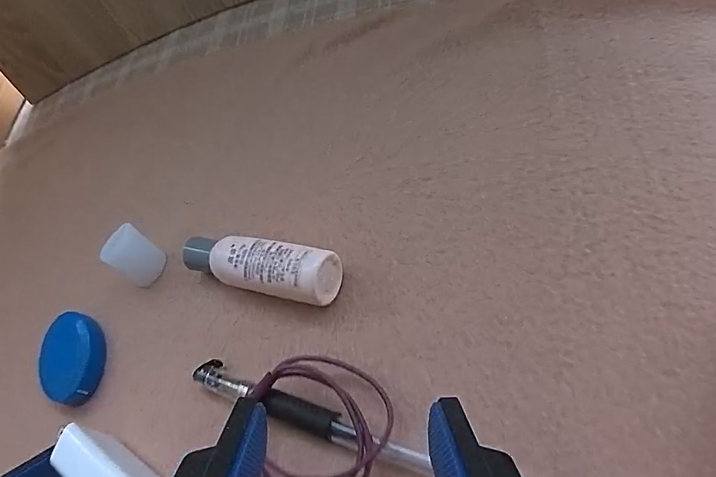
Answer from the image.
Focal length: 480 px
- How wide do my fingers need to spread to hold the small bottle at (281, 269)? (in m)
- Looks like 0.020 metres.
- Please report the distance between the lens and the small bottle at (281, 269). (in m)
- Roughly 0.171 metres from the viewpoint.
